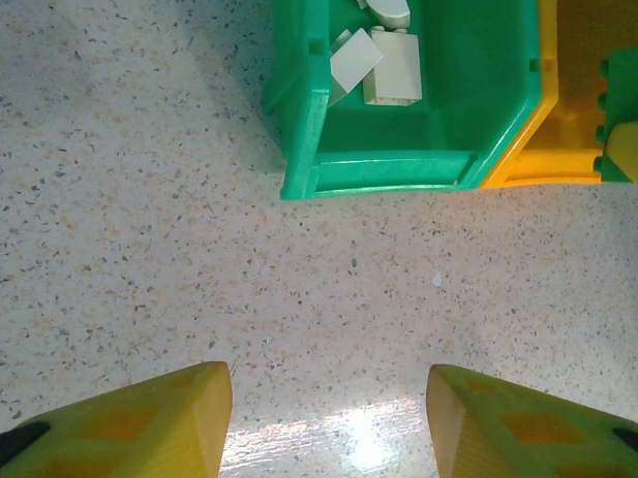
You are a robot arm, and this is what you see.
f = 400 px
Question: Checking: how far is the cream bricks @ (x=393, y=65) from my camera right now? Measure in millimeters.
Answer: 234mm.

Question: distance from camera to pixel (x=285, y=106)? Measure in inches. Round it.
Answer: 8in.

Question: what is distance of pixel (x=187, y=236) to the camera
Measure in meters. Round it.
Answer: 0.21m.

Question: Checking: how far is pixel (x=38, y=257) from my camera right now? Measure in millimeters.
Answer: 189mm.

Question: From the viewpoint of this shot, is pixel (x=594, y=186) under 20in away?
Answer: Yes.

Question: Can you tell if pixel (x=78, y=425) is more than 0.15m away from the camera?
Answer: No.

